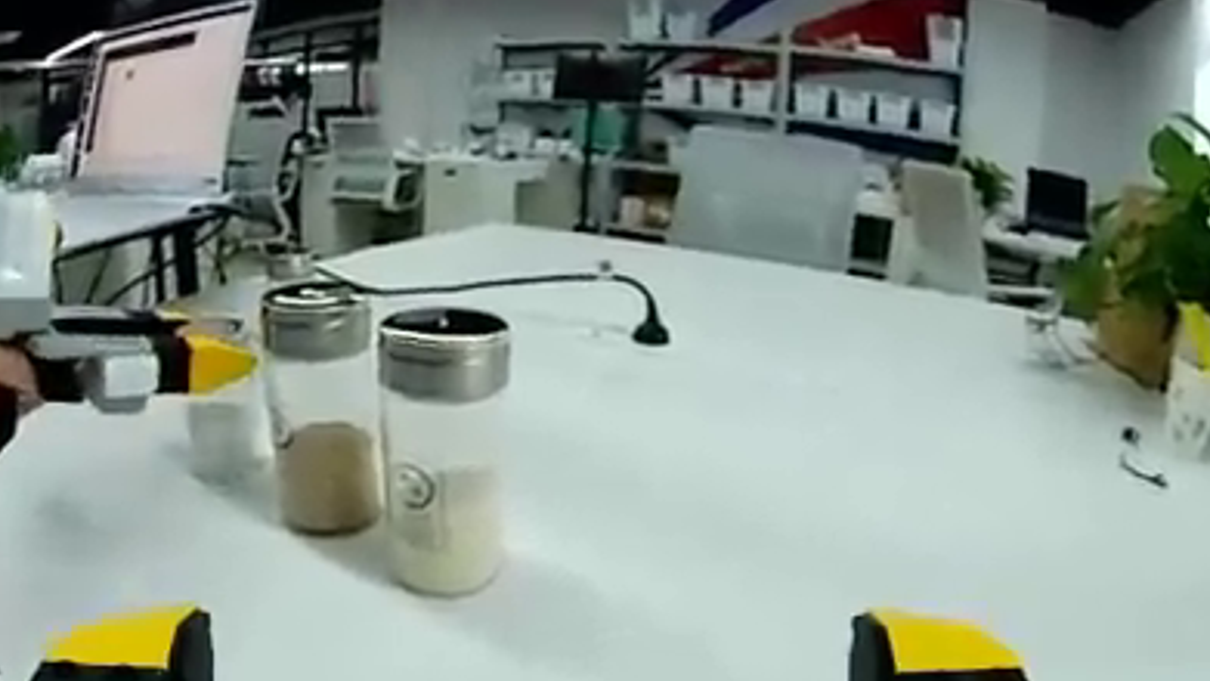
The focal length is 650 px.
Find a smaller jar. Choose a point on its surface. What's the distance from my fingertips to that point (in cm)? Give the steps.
Where the fingertips would meet: at (588, 589), depth ≈ 12.8 cm
Smaller jar: at (440, 360), depth ≈ 25.2 cm
Ahead = object depth − fingertip depth = 25.2 − 12.8 = 12.4 cm
Right of the fingertips ≈ -4.8 cm
Down from the fingertips ≈ -4.1 cm
Distance = √(ahead² + right² + down²) = √(12.4² + (-4.8)² + (-4.1)²) = 13.9 cm
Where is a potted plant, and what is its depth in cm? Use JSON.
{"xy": [991, 181], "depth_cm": 255.1}
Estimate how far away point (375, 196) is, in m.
3.838
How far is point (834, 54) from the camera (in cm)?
437.5
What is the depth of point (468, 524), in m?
0.275
